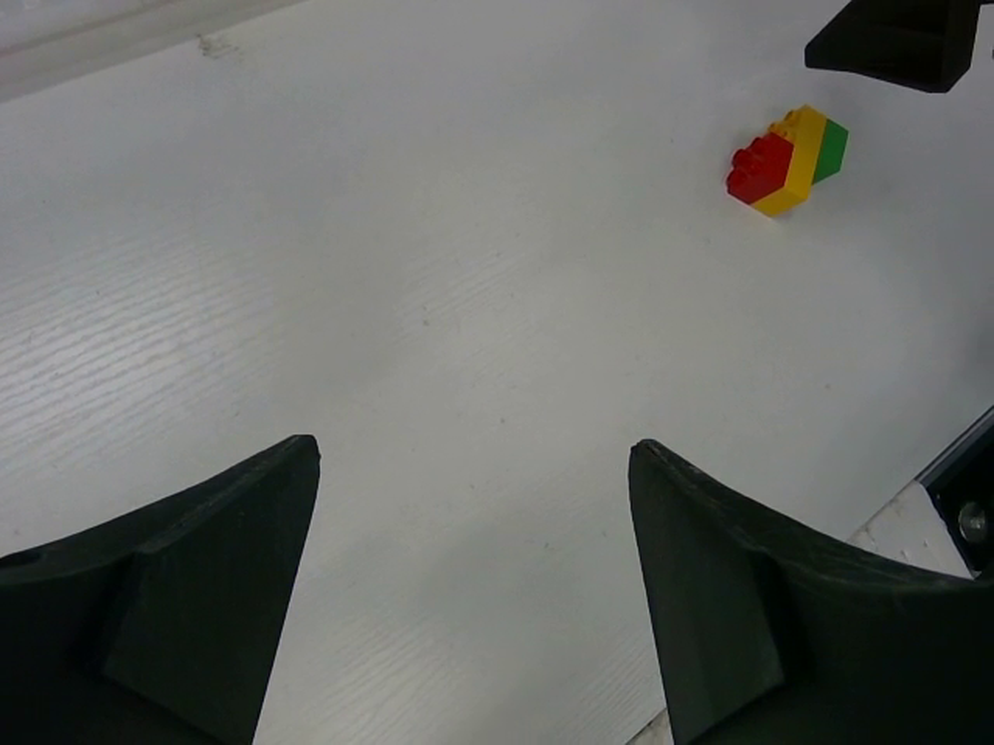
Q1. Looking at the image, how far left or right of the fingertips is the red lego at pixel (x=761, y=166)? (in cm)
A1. 17.2 cm to the right.

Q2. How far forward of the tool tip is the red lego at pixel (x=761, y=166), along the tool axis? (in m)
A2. 0.260 m.

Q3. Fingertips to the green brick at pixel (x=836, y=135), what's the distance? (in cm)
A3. 37.6 cm.

